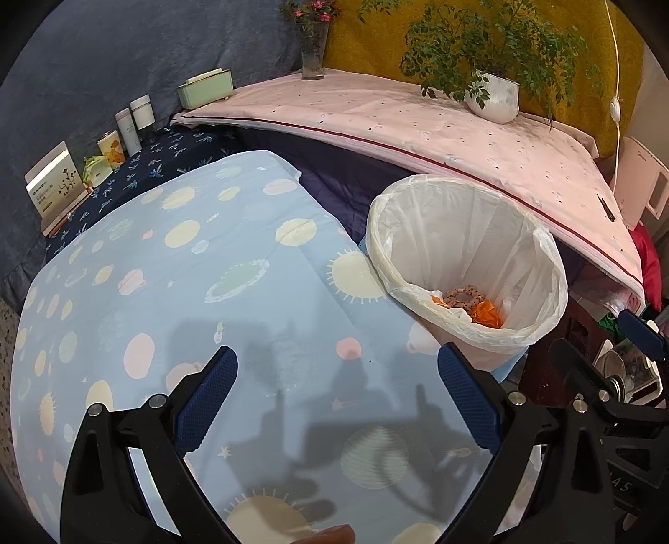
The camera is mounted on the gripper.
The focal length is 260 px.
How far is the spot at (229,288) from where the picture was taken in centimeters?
Looks like 23.8 centimeters.
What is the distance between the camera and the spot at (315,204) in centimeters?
The depth is 32.0 centimeters.
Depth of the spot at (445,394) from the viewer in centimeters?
About 16.7 centimeters from the camera.
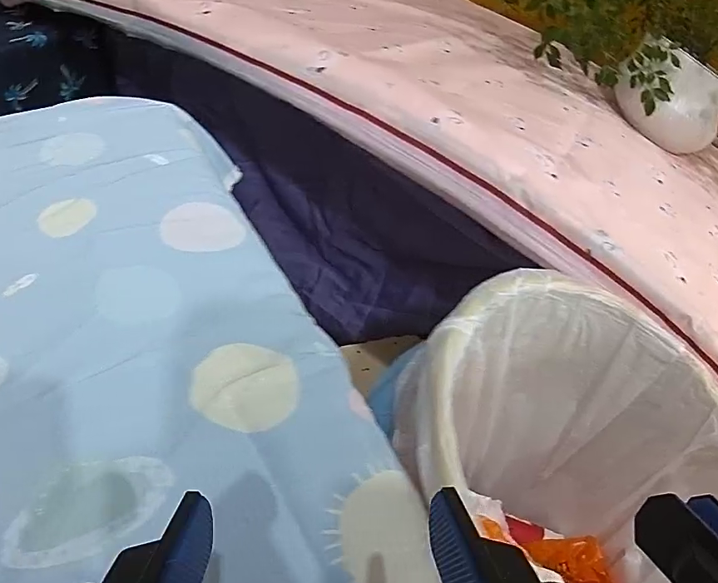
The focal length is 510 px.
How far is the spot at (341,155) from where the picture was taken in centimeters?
Looks like 57.4 centimeters.
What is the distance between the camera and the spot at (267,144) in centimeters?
The depth is 62.6 centimeters.
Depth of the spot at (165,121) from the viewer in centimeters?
About 35.5 centimeters from the camera.
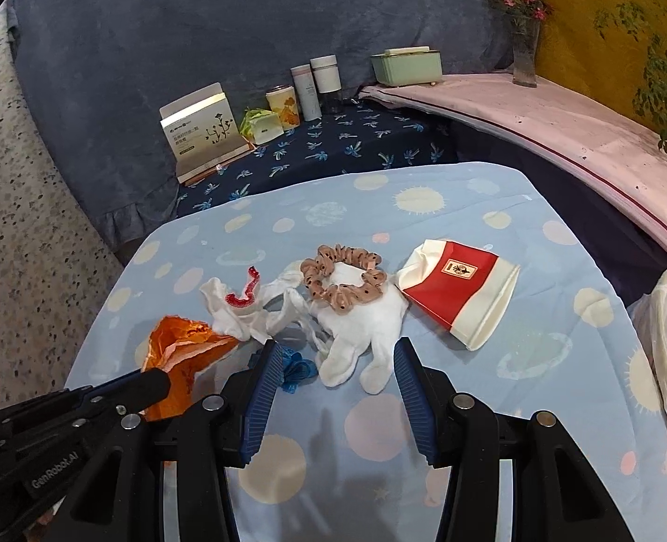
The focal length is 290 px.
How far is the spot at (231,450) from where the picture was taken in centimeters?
Looks like 6.1 centimeters.
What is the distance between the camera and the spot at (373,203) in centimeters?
The depth is 36.0 centimeters.
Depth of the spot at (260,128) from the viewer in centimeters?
About 74.5 centimeters from the camera.
